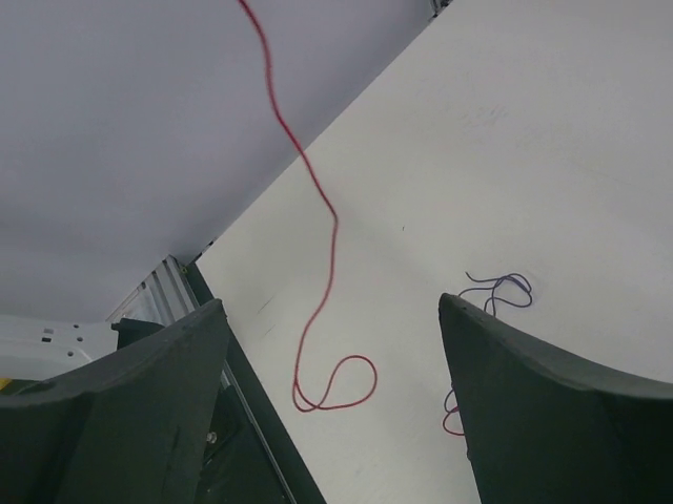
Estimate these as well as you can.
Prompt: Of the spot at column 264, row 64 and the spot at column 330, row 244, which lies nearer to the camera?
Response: the spot at column 330, row 244

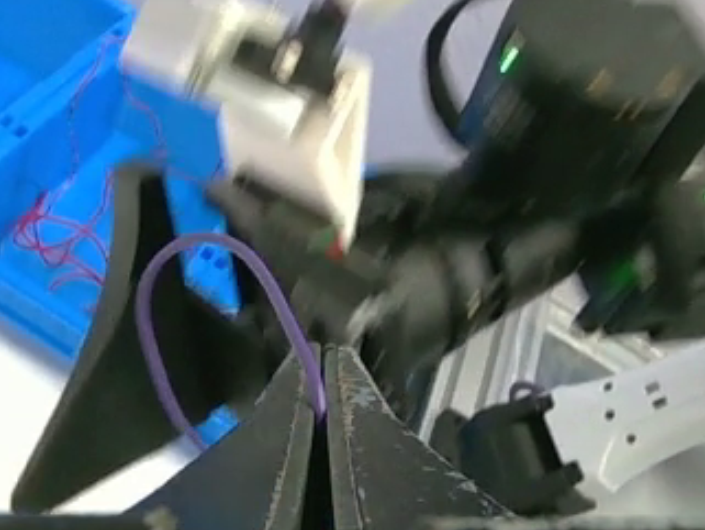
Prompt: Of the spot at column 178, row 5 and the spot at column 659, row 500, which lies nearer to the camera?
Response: the spot at column 178, row 5

